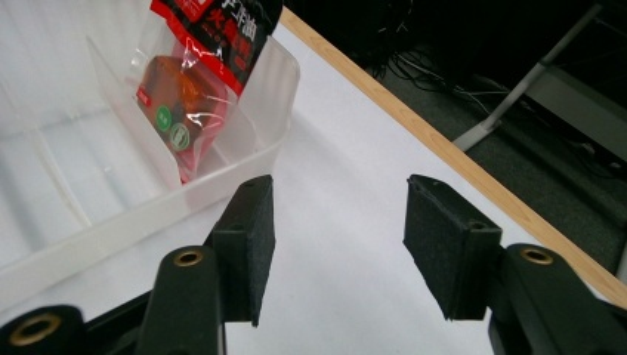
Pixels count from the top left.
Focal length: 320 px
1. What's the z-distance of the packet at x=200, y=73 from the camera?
~20.7 centimeters
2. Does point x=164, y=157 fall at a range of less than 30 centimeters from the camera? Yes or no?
Yes
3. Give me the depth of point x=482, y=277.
~7.2 centimeters
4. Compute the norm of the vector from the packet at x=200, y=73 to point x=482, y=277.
~19.6 centimeters
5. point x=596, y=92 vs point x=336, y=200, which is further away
Point x=596, y=92
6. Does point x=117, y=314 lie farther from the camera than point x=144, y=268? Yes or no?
No
